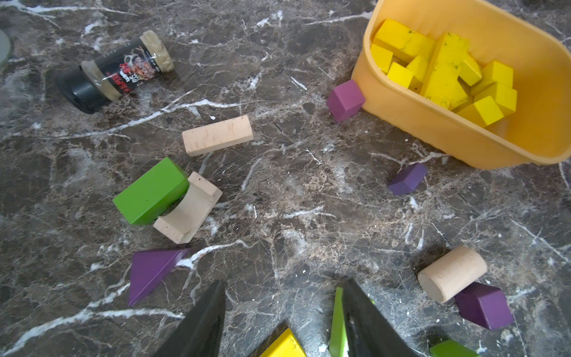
[request] Which side of the scuffed yellow building block at (482, 113), left or right in the camera view, faces away from the lime-green wooden block at (161, 186)?
[reply] right
[request] Rotate this image 180 degrees: would the scuffed yellow building block at (482, 113) then appear lower than the lime-green wooden block at (161, 186)?
[reply] yes
[request] If the arm slides the scuffed yellow building block at (482, 113) to the left in the image, does that move it toward or away from the lime-green wooden block at (161, 186)?
[reply] toward
[request] Because of the orange-yellow tub at (510, 144), which side of the frame is the safe lane, right or left?
[reply] left
[request] To reach the orange-yellow tub at (510, 144) from the image centre, should the gripper move towards or away from the image's left edge?
[reply] away from
